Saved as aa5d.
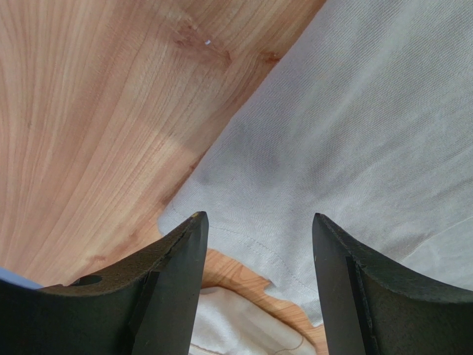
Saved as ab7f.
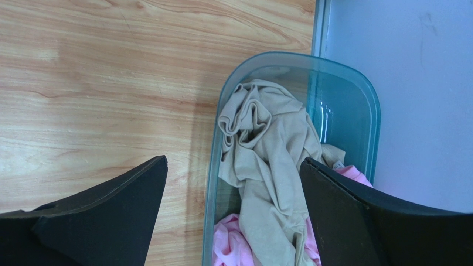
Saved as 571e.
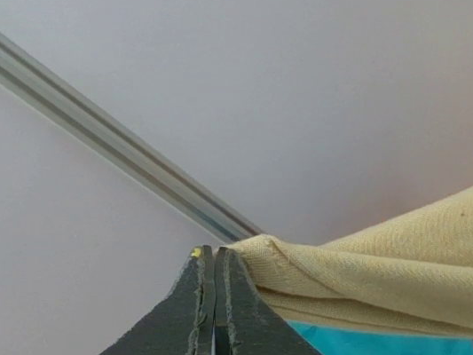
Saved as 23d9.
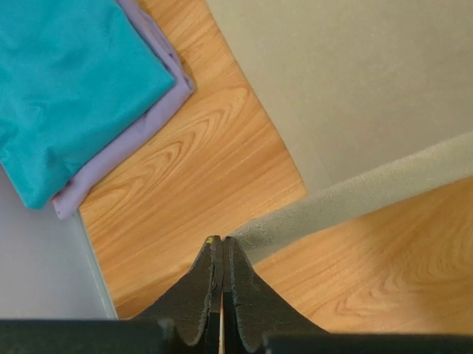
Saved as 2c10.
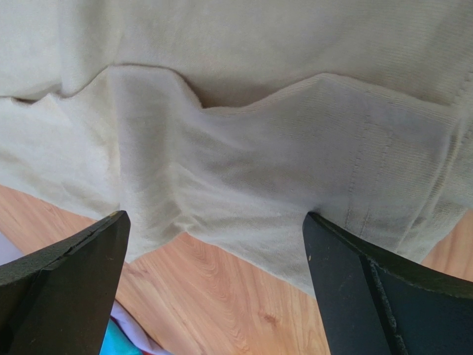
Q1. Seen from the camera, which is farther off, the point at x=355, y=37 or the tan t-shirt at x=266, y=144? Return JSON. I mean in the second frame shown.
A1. {"estimate": "point at x=355, y=37"}

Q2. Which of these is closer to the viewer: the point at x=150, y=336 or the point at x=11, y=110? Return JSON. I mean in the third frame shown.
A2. {"estimate": "point at x=150, y=336"}

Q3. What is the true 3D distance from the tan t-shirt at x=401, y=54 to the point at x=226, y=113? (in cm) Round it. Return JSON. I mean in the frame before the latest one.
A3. {"estimate_cm": 16}

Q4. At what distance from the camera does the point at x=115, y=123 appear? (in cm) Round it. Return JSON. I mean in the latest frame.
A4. {"estimate_cm": 17}

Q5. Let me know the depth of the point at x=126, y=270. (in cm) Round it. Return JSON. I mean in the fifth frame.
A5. {"estimate_cm": 36}

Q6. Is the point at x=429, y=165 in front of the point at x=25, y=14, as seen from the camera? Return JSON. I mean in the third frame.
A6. {"estimate": false}

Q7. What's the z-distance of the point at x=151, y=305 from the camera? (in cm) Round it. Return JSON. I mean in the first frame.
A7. {"estimate_cm": 7}

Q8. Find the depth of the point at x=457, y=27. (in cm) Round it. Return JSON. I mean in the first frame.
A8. {"estimate_cm": 10}

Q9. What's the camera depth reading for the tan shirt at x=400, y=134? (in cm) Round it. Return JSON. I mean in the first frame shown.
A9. {"estimate_cm": 14}

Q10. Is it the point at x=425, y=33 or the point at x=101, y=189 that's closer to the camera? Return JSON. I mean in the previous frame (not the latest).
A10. {"estimate": "point at x=425, y=33"}

